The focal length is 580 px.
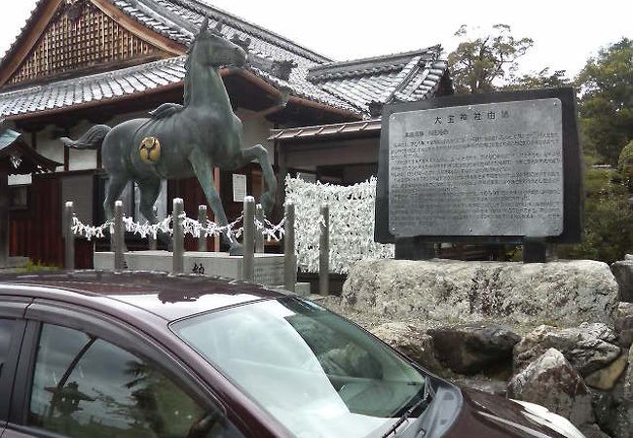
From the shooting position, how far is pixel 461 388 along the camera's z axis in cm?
263

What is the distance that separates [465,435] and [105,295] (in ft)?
4.60

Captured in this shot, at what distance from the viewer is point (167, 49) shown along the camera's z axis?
1166cm

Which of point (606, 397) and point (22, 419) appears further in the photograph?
point (606, 397)

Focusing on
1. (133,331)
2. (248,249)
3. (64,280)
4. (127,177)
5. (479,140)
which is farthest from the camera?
(127,177)

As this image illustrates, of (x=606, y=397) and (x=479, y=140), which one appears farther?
(x=479, y=140)

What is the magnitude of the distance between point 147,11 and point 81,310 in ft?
37.6

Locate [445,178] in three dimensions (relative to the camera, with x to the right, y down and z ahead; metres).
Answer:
(1.33, -0.42, 6.02)

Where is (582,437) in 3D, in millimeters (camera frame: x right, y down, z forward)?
(1238, 1016, 2707)

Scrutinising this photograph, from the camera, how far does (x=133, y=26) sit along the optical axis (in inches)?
477

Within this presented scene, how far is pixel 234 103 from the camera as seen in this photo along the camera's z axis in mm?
10828

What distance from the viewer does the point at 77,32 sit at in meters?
13.3

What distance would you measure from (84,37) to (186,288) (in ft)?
41.1

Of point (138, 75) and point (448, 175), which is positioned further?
point (138, 75)

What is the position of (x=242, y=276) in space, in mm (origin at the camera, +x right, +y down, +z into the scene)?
(-943, 733, 7371)

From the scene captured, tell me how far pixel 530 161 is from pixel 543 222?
609 mm

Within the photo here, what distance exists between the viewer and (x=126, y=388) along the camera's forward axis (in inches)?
78.0

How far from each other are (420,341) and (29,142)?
11.6 metres

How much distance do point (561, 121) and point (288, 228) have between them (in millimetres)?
3660

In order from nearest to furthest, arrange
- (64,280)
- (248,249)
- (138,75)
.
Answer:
(64,280), (248,249), (138,75)

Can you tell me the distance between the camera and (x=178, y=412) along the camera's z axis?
72.8 inches

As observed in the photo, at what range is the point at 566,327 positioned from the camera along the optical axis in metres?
5.03

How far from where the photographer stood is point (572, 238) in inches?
217
